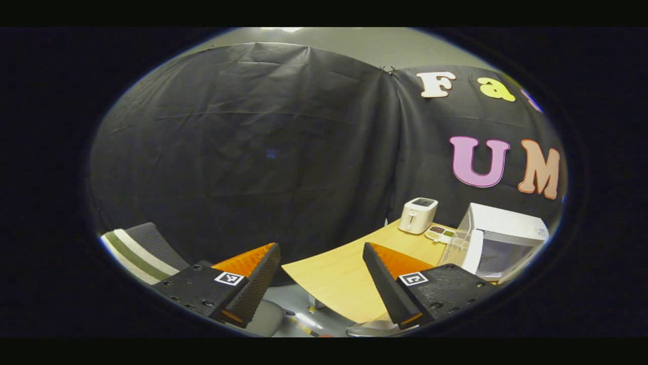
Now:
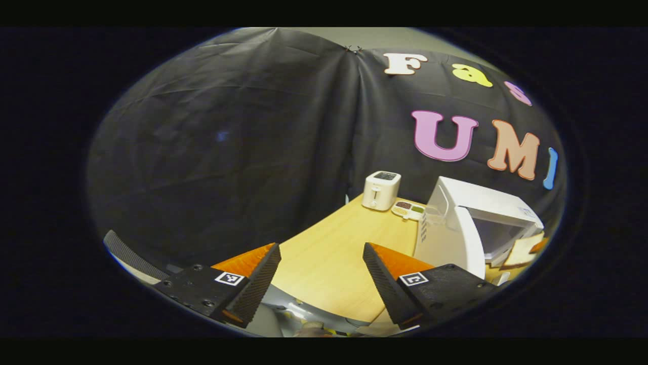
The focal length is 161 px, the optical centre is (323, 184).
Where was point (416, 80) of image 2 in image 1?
[451, 103]
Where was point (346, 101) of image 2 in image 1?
[389, 129]
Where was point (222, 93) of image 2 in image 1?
[278, 120]
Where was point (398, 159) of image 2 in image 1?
[437, 187]
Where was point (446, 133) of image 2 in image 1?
[481, 158]
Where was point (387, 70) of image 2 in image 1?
[423, 93]
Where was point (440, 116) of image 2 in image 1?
[476, 141]
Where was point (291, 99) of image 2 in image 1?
[340, 128]
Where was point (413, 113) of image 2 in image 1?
[451, 139]
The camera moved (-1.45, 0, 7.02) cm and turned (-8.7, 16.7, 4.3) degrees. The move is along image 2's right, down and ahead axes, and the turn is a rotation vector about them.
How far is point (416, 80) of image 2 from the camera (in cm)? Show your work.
Same point in image 1: (451, 103)
Lens distortion: too large to triangulate
Depth by eye ≈ 51.9 cm
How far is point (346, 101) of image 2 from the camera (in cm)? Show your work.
Same point in image 1: (389, 129)
Lens distortion: too large to triangulate
Depth by eye ≈ 69.3 cm
